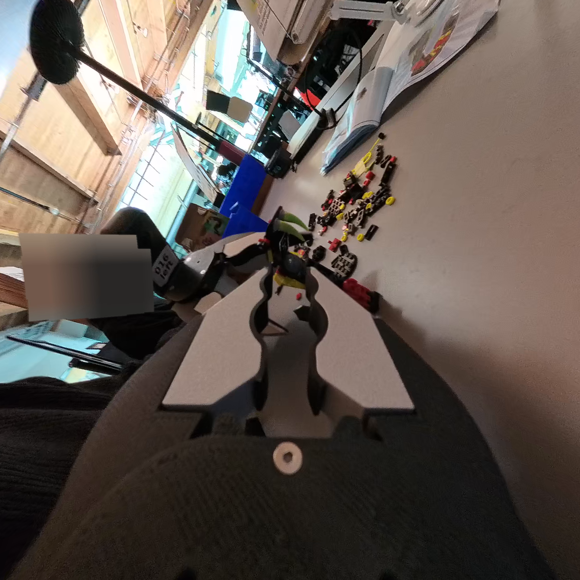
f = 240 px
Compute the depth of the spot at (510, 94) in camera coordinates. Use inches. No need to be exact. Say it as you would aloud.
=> seven inches
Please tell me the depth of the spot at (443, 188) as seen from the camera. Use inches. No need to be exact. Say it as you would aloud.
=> seven inches
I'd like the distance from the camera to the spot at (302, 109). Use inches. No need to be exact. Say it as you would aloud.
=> one hundred eighty-nine inches
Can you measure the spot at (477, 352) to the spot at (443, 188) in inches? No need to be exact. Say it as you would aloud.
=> five inches
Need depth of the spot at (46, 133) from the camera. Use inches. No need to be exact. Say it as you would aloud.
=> one hundred forty-six inches
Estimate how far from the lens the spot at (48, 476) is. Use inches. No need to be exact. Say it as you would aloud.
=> eight inches
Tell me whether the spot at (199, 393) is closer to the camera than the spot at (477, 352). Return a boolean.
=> true
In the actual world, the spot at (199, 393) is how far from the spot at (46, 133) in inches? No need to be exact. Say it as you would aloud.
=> two hundred twenty-five inches
